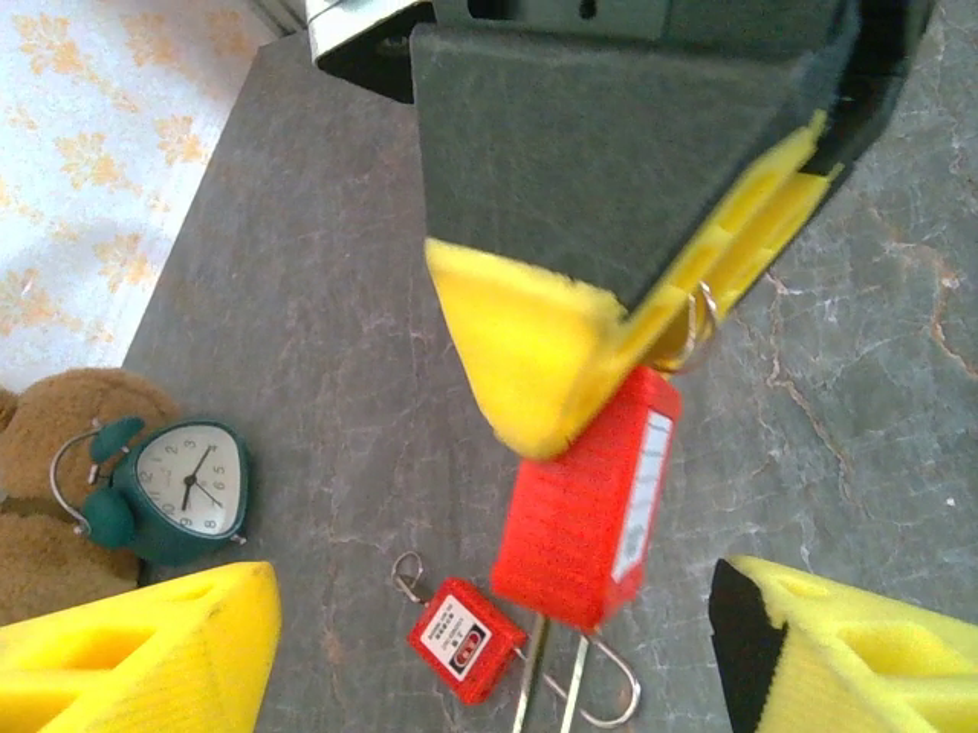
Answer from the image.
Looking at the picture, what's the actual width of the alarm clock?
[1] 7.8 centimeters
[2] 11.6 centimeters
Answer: 1
